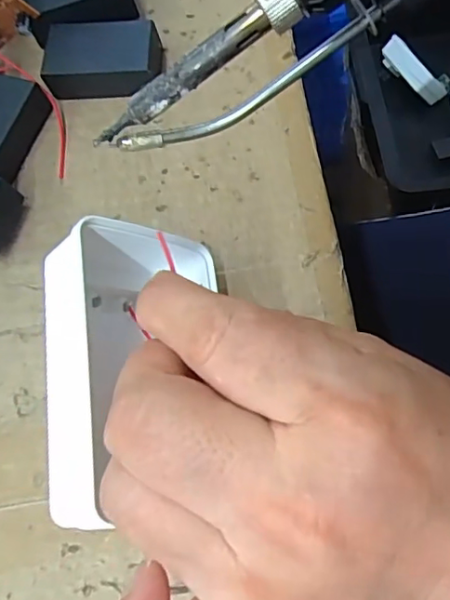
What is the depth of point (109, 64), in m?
0.239
